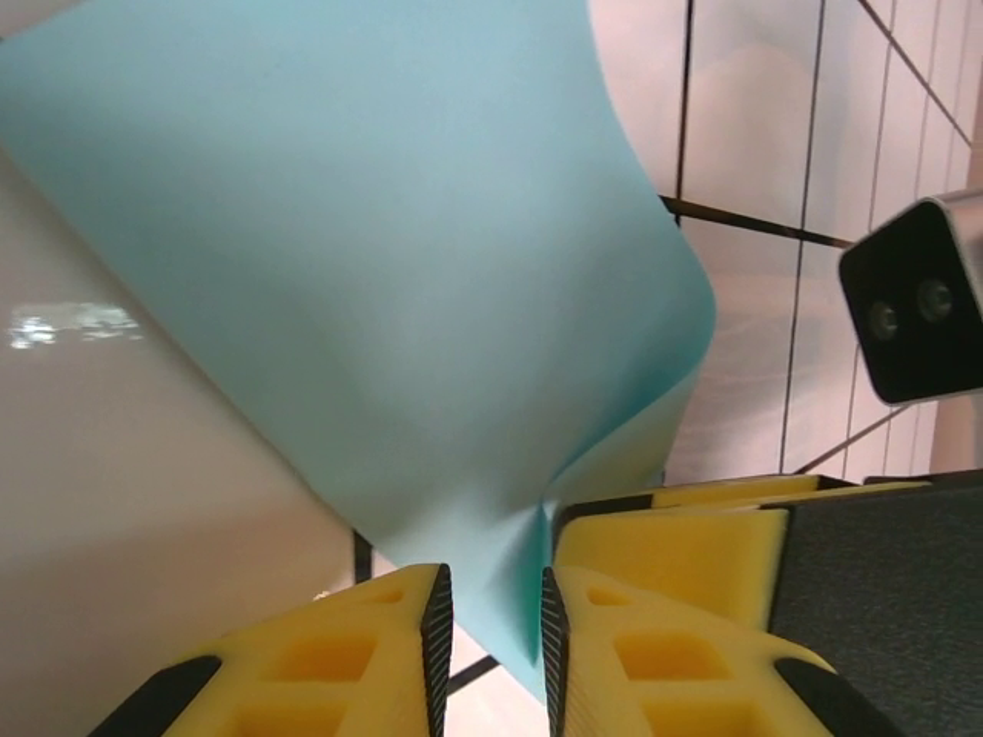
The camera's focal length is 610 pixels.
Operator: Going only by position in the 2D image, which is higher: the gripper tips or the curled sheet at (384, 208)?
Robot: the curled sheet at (384, 208)
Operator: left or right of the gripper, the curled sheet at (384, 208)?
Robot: left
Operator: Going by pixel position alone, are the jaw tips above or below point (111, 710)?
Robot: above
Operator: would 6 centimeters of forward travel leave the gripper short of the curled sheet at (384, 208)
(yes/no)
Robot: no
